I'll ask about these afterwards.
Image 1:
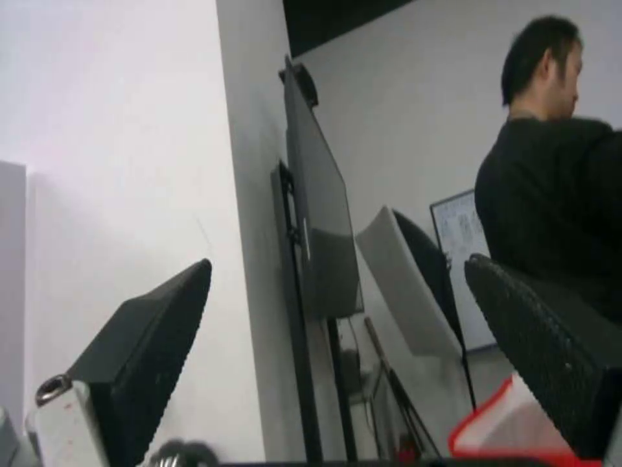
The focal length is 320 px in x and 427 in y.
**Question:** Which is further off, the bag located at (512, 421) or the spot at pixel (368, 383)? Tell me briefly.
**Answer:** It would be the spot at pixel (368, 383).

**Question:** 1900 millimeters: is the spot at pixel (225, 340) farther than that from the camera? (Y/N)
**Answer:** N

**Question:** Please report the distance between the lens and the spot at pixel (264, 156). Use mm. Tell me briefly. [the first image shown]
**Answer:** 1182 millimeters or so.

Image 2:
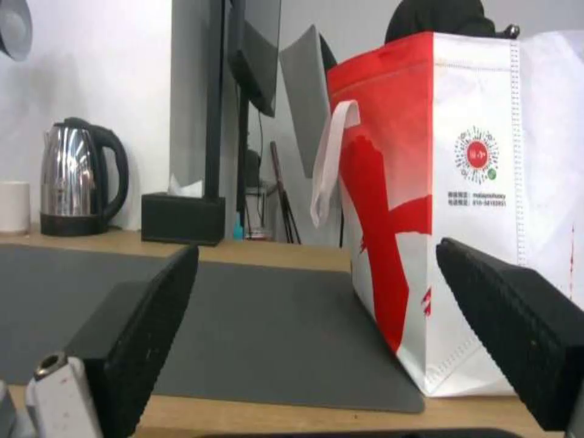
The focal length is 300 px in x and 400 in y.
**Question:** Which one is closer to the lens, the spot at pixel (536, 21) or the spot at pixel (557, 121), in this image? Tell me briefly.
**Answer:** The spot at pixel (557, 121) is closer.

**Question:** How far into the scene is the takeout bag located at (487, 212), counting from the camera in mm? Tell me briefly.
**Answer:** Somewhere near 296 millimeters.

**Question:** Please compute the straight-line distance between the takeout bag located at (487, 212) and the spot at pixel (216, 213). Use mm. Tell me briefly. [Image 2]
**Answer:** It's about 645 millimeters.

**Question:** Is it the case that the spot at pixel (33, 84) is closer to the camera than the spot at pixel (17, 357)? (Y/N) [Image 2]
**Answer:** N

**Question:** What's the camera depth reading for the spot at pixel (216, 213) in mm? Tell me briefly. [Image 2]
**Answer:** 800 millimeters from the camera.

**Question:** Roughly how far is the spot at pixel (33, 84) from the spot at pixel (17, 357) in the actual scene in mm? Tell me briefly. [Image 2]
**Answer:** About 839 millimeters, straight-line.

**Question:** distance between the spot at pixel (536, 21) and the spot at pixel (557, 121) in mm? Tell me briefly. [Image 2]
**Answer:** Somewhere around 3358 millimeters.

